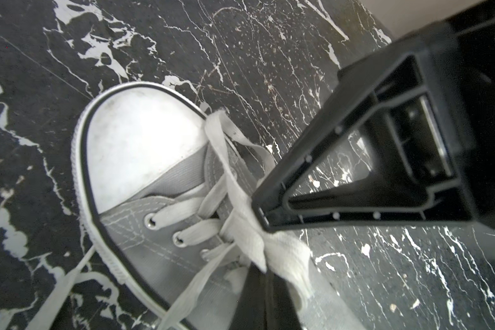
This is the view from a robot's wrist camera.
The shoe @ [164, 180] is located 6.4 centimeters from the end effector's fingertips.
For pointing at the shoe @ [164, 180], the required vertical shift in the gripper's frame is up.
